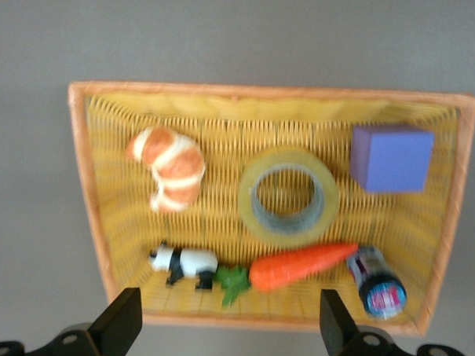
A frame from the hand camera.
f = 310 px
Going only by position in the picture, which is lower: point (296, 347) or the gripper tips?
point (296, 347)

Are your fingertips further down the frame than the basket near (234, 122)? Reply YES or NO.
YES

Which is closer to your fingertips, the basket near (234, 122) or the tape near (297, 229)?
tape

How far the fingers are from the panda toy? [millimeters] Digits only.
237

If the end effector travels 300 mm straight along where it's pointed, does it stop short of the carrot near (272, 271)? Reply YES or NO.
NO

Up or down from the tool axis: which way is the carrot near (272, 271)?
down

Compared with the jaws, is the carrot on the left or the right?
right

